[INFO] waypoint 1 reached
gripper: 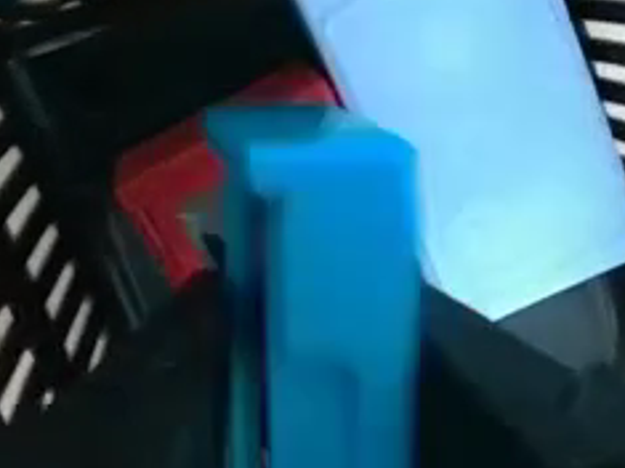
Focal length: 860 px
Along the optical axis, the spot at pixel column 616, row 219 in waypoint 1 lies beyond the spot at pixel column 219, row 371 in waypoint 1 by 4.5 cm.
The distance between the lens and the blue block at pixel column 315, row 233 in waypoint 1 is 7.8 cm.
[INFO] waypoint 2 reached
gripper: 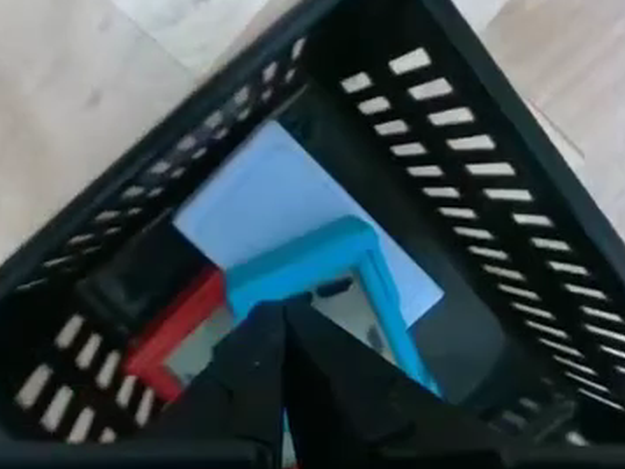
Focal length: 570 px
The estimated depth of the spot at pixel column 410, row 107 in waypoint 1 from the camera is 11.9 cm.
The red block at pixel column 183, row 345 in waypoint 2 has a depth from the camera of 13.6 cm.
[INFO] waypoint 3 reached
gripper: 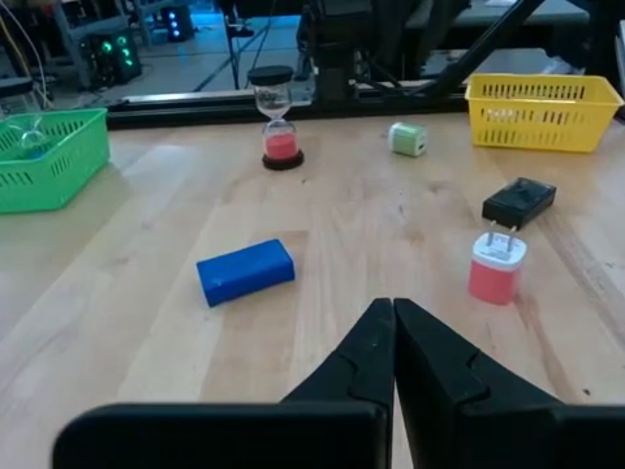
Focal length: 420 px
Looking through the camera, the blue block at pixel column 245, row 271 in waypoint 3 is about 29.1 cm away.
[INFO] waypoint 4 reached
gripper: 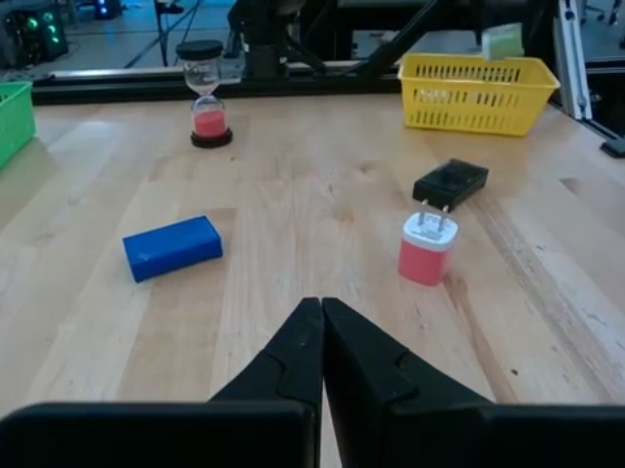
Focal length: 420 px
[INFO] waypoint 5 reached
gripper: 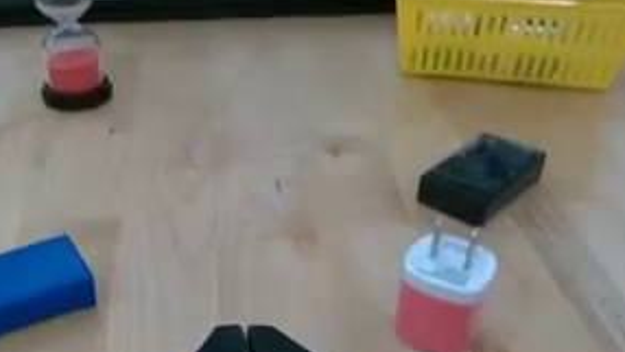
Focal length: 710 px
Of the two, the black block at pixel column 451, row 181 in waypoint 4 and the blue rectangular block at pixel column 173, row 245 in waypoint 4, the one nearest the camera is the blue rectangular block.
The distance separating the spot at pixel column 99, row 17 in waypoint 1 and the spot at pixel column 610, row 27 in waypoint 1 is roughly 7.4 cm.
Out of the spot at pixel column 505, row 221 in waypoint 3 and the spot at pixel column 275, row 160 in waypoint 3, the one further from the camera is the spot at pixel column 275, row 160 in waypoint 3.
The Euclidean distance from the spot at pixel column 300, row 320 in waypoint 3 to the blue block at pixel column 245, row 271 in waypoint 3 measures 5.3 cm.
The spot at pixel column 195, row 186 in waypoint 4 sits 37.4 cm from the camera.
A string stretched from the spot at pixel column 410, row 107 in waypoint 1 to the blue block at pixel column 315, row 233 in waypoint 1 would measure 4.6 cm.
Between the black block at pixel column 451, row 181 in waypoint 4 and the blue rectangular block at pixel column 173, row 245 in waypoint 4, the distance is 22.3 cm.
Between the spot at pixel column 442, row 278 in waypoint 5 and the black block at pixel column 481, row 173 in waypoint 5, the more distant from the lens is the black block at pixel column 481, row 173 in waypoint 5.
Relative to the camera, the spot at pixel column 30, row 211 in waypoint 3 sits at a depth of 43.2 cm.
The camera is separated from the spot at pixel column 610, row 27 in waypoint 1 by 12.8 cm.
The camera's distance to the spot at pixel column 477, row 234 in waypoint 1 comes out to 12.7 cm.
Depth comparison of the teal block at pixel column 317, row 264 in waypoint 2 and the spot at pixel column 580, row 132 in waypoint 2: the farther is the spot at pixel column 580, row 132 in waypoint 2.
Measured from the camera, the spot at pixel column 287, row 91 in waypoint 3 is 43.3 cm away.
